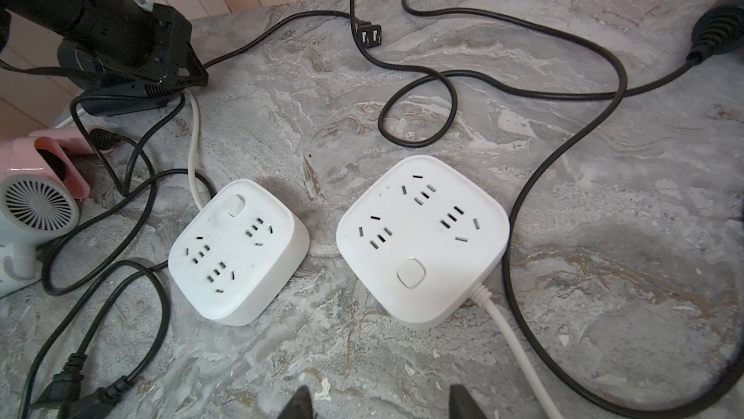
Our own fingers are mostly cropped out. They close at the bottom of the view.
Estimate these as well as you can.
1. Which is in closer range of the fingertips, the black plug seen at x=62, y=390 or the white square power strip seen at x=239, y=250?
the white square power strip
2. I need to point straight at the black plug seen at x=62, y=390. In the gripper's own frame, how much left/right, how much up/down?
left by 25.8 cm / down by 11.5 cm
